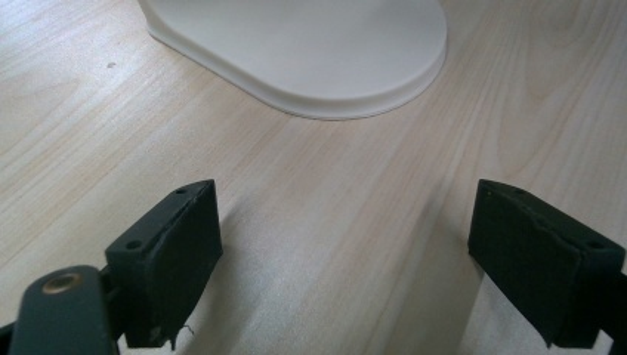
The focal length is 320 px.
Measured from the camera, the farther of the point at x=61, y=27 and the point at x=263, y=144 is the point at x=61, y=27.
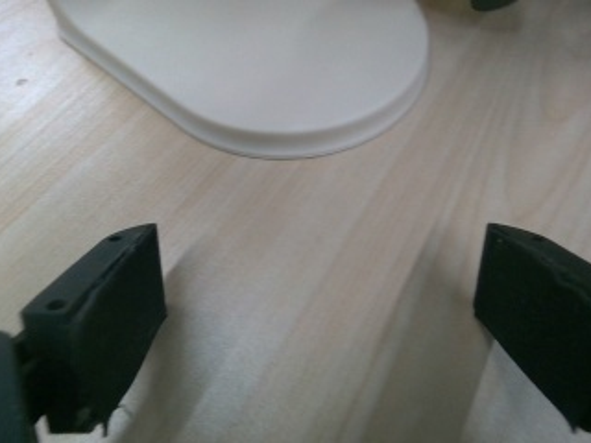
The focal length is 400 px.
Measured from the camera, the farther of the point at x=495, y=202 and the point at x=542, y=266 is the point at x=495, y=202.
